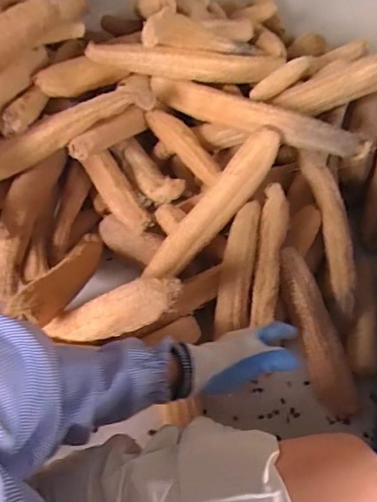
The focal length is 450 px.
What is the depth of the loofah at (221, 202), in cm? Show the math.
Edges: (278, 132), (159, 277)
Real span ~ 35.7 cm
Apparent span = sqrt((278 - 159)**2 + (277 - 132)**2) = 188 px
Distance = focal length * real span / apparent span = 450 * 35.7 / 188 = 85.5 cm
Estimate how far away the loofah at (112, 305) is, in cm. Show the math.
Edges: (49, 336), (180, 281)
Real span ~ 23.6 cm
Apparent span = sqrt((180 - 49)**2 + (336 - 281)**2) = 142 px
Distance = focal length * real span / apparent span = 450 * 23.6 / 142 = 74.8 cm
